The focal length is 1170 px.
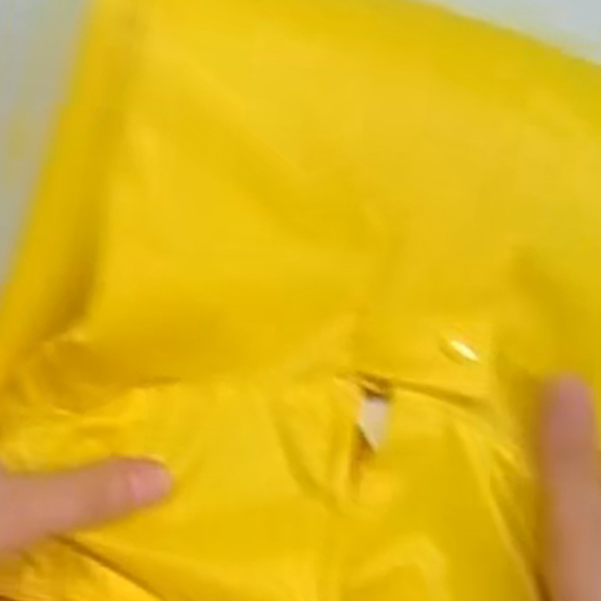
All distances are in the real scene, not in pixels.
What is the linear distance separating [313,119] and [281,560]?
5.57 inches

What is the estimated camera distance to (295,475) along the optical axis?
1.256 feet

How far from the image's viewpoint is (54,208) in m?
0.391

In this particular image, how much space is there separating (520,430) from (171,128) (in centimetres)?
15.5

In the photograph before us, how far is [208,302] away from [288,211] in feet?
0.131

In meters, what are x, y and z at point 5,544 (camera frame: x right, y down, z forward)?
(-0.087, 0.072, 0.349)

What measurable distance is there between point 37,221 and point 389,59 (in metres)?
0.132

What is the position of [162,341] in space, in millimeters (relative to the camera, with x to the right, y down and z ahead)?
(-45, 13, 382)

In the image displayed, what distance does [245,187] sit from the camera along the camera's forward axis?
38.1 cm

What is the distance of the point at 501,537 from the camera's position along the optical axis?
0.401 metres

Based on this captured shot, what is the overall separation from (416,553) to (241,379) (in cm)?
8.4

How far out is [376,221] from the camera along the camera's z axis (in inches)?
15.35

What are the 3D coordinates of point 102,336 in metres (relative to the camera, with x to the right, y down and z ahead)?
(-0.064, 0.012, 0.377)

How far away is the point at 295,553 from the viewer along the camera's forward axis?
375 mm

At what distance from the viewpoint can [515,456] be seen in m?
0.403

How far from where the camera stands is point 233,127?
37.7cm

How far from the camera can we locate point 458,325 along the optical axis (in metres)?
0.399

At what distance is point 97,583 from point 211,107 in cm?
15.8
